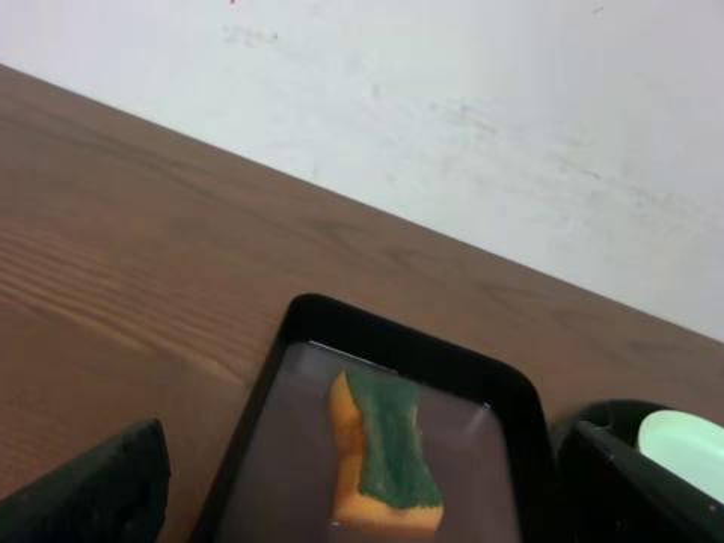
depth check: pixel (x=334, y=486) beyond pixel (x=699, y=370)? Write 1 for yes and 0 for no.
0

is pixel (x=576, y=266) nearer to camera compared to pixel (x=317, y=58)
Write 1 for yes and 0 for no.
0

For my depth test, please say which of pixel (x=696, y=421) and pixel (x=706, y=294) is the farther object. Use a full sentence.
Given pixel (x=696, y=421) and pixel (x=706, y=294), the farther one from the lens is pixel (x=706, y=294).

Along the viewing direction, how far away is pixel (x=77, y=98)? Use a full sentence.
The range from the camera to pixel (x=77, y=98) is 578mm.

